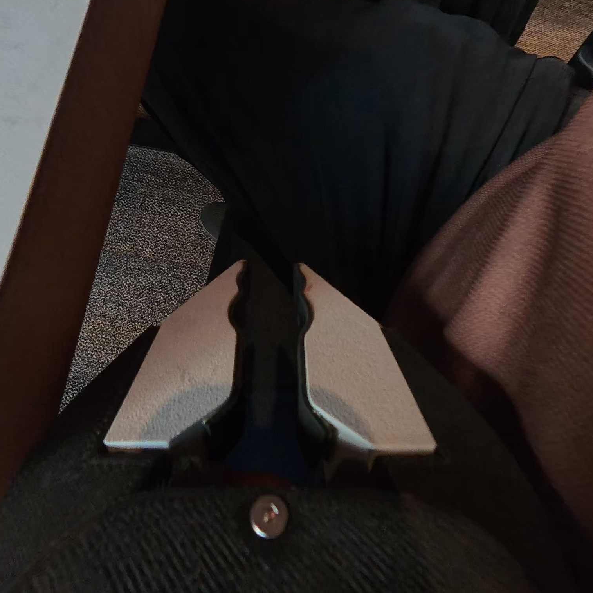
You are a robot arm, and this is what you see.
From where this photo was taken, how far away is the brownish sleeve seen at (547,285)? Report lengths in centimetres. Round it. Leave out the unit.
9
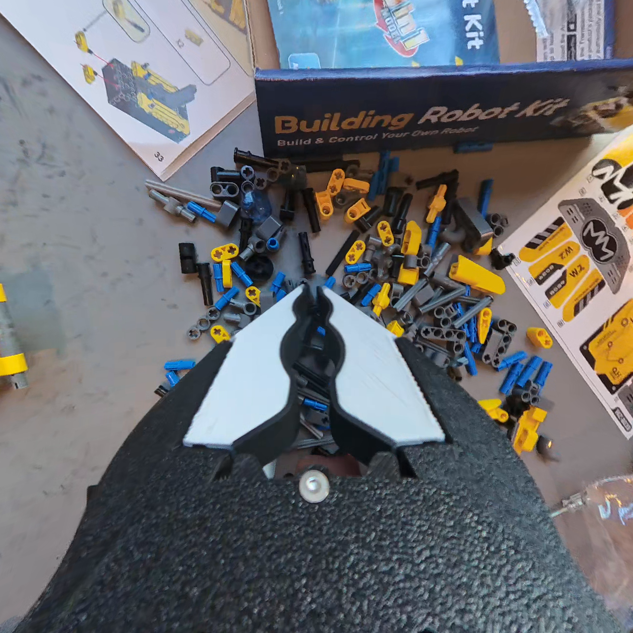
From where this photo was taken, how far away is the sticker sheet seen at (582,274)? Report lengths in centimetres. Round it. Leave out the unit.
19
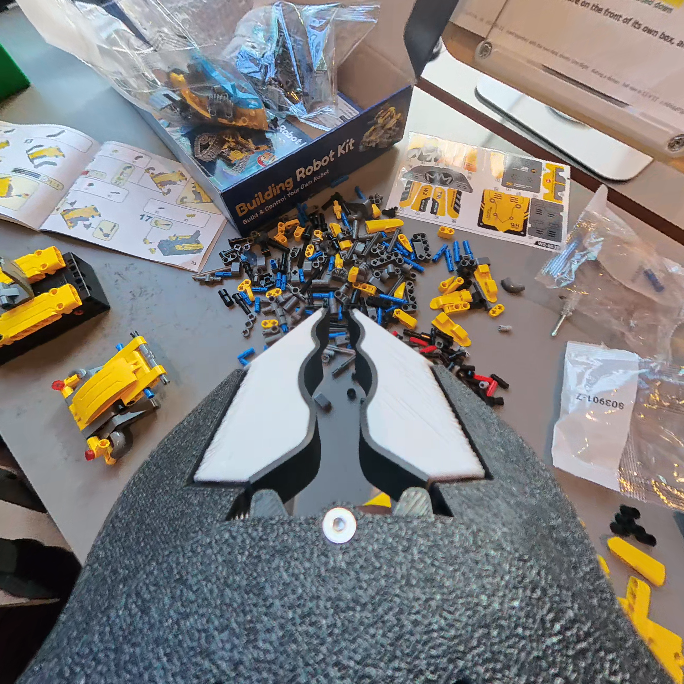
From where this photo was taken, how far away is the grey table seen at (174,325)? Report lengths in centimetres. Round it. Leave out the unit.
27
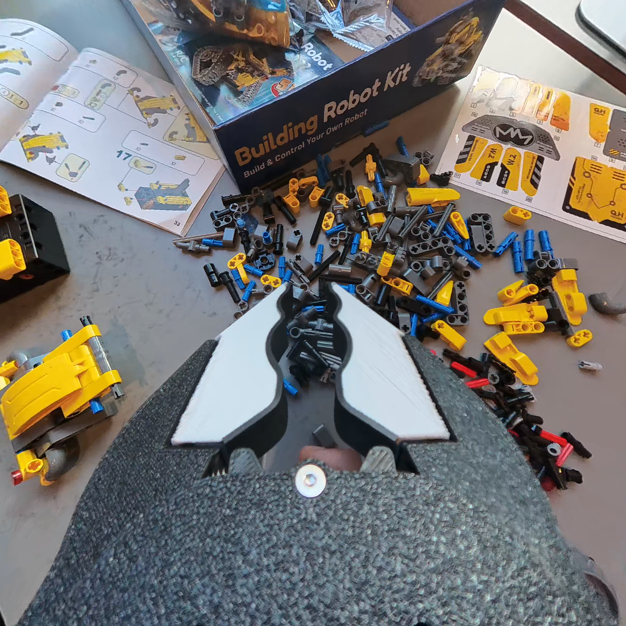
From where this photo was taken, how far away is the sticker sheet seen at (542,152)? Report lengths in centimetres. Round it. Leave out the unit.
21
